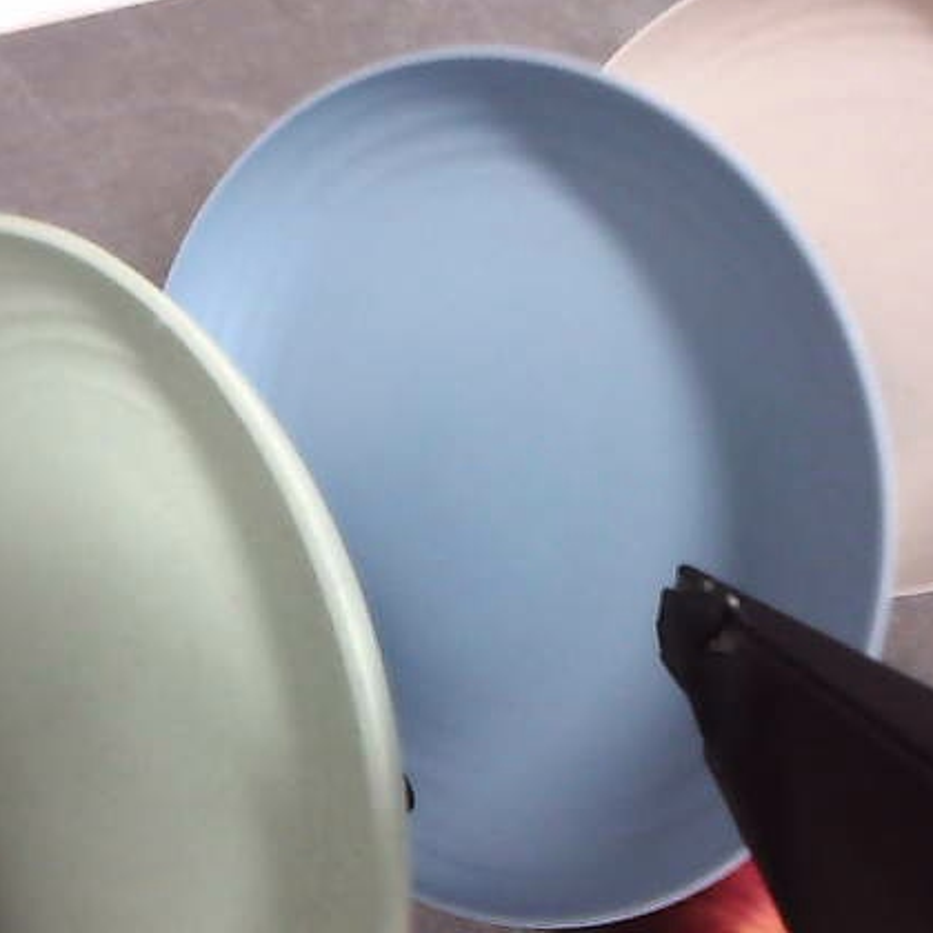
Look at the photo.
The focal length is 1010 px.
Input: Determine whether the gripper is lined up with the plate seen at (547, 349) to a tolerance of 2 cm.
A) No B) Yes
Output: A) No
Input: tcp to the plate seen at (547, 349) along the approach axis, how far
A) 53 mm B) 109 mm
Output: B) 109 mm
